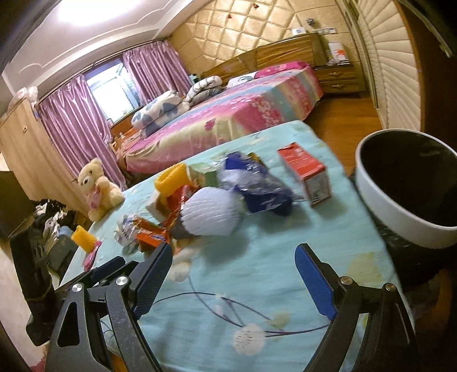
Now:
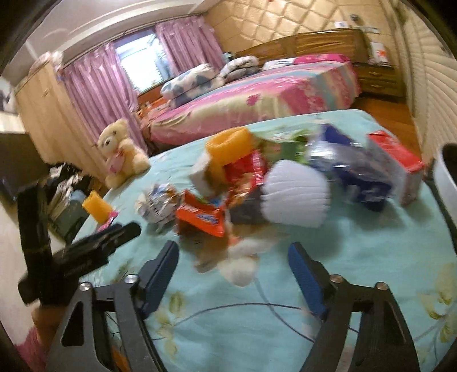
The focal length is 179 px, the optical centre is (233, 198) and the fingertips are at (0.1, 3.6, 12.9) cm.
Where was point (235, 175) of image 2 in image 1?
[175, 204]
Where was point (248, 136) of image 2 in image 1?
[184, 171]
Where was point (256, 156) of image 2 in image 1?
[184, 187]
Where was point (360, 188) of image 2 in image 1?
[258, 200]
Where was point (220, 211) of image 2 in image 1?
[167, 231]
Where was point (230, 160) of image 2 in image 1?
[170, 192]
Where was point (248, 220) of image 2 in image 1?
[181, 236]
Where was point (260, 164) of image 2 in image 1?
[186, 194]
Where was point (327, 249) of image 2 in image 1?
[235, 251]
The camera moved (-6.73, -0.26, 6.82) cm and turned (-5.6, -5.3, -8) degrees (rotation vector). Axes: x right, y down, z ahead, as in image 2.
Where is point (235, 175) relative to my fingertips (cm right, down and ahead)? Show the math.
Match in image 1: (175, 204)
Lens distortion: small
With the camera's turn undone = (175, 204) rotated by (5.6, 5.3, 8) degrees = (194, 180)
Shift in x = 194 - 235 = -41 px
Pixels from centre = 194 - 233 = -39 px
Depth = (focal length * move right - pixels from centre * move ahead) / shift = (179 * (-6.73) - (-39) * 6.82) / (-41) = (-1204.67 - (-265.98)) / (-41) = -938.69 / (-41) = 22.9 cm
Right of the camera = (x - centre x) * depth / focal length = (235 - 233) * 22.9 / 179 = 0.3 cm
Down from the camera = (y - centre y) * depth / focal length = (175 - 198) * 22.9 / 179 = -2.9 cm
From the fingertips = (right, down, depth) - fingertips = (0.3, -2.9, 22.9) - (0.1, 3.6, 12.9) = (0.2, -6.5, 10.0) cm
Between the fingers? no
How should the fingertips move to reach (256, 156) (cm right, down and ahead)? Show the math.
Match in image 1: (184, 187)
Lens distortion: small
With the camera's turn undone = (184, 187) rotated by (5.6, 5.3, 8) degrees = (204, 164)
Shift in x = 204 - 256 = -52 px
Pixels from centre = 204 - 233 = -29 px
Depth = (focal length * move right - pixels from centre * move ahead) / shift = (179 * (-6.73) - (-29) * 6.82) / (-52) = (-1204.67 - (-197.78)) / (-52) = -1006.89 / (-52) = 19.4 cm
Right of the camera: about 2.6 cm
Down from the camera: about -4.6 cm
From the fingertips = (right, down, depth) - fingertips = (2.6, -4.6, 19.4) - (0.1, 3.6, 12.9) = (2.5, -8.2, 6.5) cm
Between the fingers? no
